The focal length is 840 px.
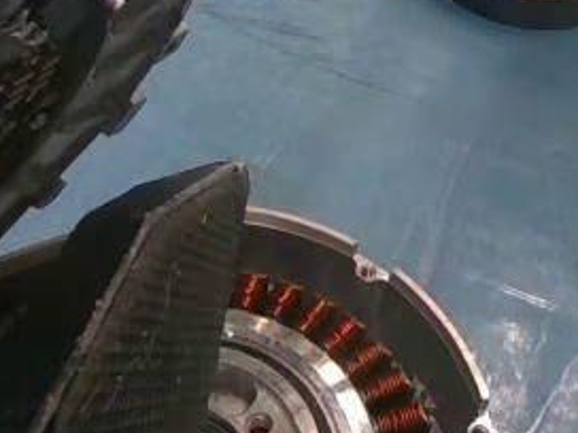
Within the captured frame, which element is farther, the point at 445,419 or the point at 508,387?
the point at 508,387

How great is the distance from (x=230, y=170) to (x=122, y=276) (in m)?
0.028

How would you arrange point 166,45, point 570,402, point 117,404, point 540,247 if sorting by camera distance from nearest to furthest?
1. point 117,404
2. point 166,45
3. point 570,402
4. point 540,247

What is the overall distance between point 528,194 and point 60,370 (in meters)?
0.157

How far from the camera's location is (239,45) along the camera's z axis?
0.238 m

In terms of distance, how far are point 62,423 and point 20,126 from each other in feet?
0.194

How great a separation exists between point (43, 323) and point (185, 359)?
21 mm

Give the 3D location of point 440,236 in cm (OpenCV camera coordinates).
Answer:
(3.6, 0.5, 19.4)

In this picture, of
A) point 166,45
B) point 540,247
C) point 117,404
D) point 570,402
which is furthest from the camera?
point 540,247

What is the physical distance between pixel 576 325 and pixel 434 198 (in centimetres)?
4.6

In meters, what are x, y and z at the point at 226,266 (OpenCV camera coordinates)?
(-0.007, 0.006, 0.100)

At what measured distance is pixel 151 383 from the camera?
7.9cm

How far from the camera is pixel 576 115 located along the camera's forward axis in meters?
0.223

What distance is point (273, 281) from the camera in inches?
5.91

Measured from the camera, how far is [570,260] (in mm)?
190

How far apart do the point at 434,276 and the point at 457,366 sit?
5.3 cm

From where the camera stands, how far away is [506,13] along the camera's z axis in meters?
0.246

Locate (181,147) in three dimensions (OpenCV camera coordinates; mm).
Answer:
(-25, -17, 211)

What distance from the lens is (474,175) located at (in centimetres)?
20.7

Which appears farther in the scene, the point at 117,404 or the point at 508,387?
the point at 508,387

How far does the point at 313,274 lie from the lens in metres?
0.149

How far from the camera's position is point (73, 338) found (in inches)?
2.69

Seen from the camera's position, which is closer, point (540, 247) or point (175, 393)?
point (175, 393)
